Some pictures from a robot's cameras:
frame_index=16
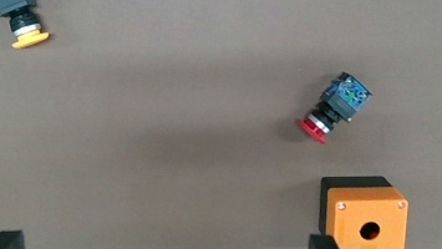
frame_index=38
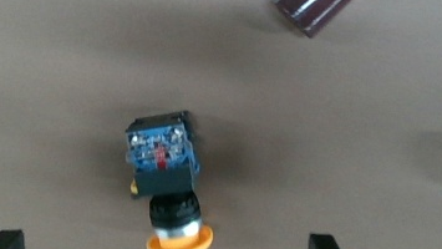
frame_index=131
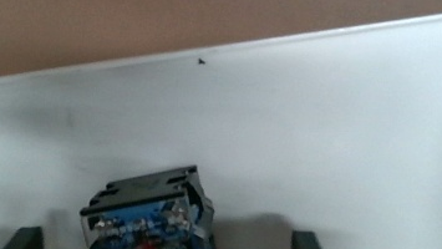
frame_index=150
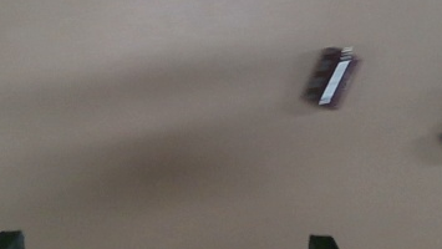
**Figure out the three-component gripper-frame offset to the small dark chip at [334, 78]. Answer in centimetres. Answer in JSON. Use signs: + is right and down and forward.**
{"right_cm": 12.8, "down_cm": -2.1, "forward_cm": 26.0}

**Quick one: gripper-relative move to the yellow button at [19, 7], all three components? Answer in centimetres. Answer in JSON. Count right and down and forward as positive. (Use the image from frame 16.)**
{"right_cm": -17.5, "down_cm": -8.4, "forward_cm": 34.7}

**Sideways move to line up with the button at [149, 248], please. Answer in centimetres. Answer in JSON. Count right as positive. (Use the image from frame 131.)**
{"right_cm": -0.5}

